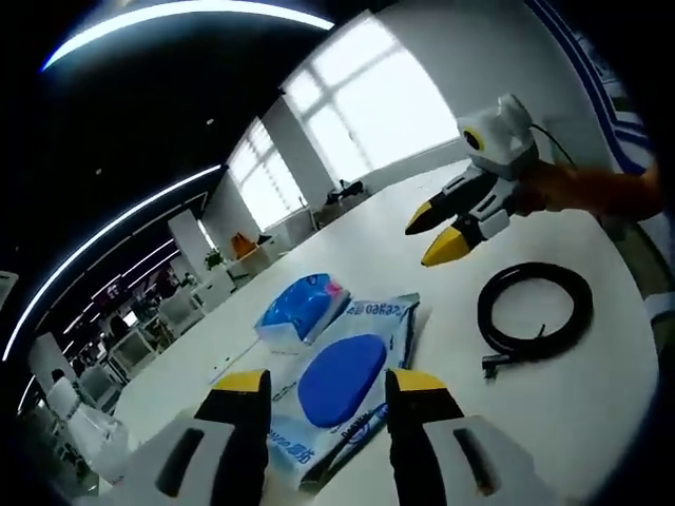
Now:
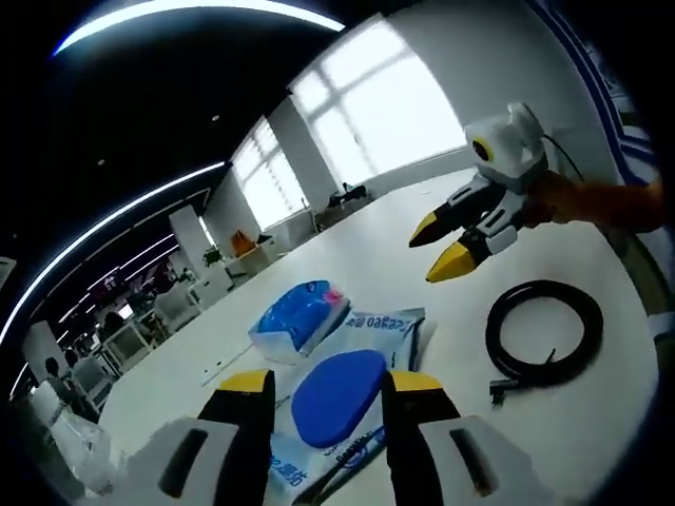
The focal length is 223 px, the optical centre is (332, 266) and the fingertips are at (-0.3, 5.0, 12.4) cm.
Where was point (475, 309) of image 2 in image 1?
[467, 291]
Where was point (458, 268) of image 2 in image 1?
[452, 251]
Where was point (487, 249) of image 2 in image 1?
[480, 233]
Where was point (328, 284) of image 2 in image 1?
[328, 276]
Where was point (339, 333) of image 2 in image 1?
[340, 321]
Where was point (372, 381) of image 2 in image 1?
[372, 364]
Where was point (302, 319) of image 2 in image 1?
[305, 311]
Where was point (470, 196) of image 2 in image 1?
[464, 185]
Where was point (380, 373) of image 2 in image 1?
[379, 356]
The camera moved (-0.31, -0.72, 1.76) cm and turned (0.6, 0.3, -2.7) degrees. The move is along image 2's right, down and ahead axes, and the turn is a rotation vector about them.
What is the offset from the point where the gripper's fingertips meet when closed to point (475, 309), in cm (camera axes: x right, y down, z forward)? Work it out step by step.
Same point in image 1: (467, 291)
Lens distortion: too large to triangulate
Estimated depth ~ 21.6 cm
Right of the camera ~ 16.5 cm
Down from the camera ~ 4.9 cm
From the fingertips = (right, down, depth) - fingertips = (16.5, 4.9, 21.6) - (-0.3, 5.0, 12.4) = (16.8, -0.1, 9.2) cm
Between the fingers? no
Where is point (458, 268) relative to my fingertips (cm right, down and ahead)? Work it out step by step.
Same point in image 1: (452, 251)
Lens distortion: too large to triangulate
Estimated depth ~ 18.4 cm
Right of the camera ~ 11.7 cm
Down from the camera ~ 0.1 cm
From the fingertips = (right, down, depth) - fingertips = (11.7, 0.1, 18.4) - (-0.3, 5.0, 12.4) = (12.0, -4.9, 6.0) cm
Between the fingers? no
